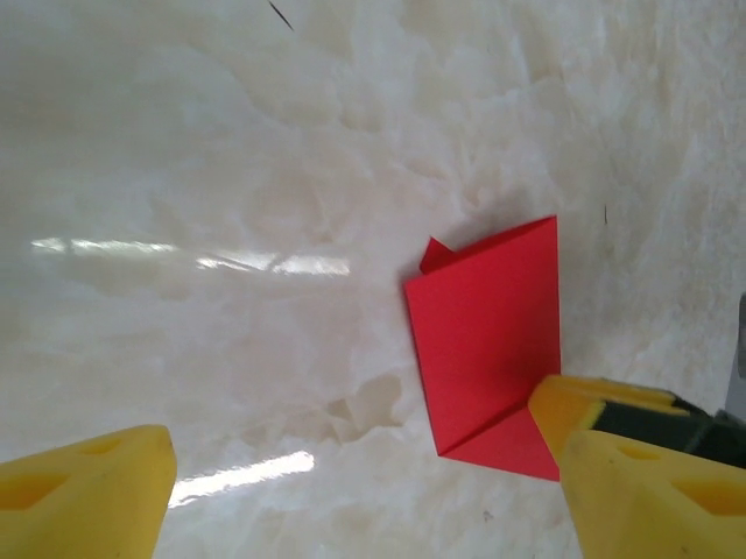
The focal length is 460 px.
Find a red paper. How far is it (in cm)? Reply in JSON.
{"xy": [483, 302], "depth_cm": 21.8}
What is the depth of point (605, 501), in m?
0.079
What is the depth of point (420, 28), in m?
0.186
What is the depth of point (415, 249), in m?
0.203
